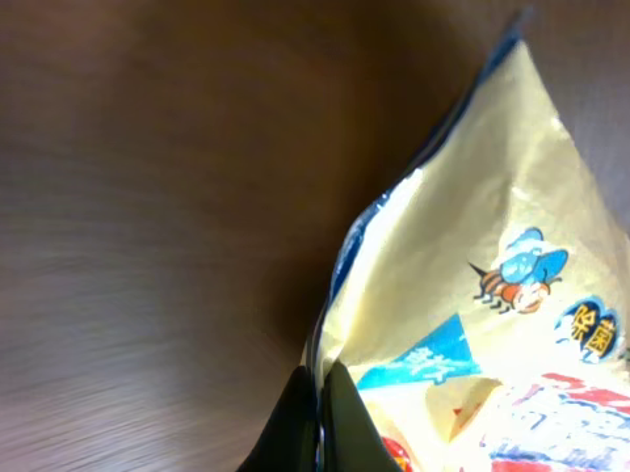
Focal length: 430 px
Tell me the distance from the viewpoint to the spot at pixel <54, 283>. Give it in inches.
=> approx. 3.5 inches
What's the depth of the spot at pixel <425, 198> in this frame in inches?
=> approx. 4.0 inches
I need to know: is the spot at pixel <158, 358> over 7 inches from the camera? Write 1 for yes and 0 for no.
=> 0
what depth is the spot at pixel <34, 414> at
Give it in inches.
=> approx. 4.3 inches
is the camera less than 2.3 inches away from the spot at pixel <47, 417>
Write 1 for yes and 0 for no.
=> 0
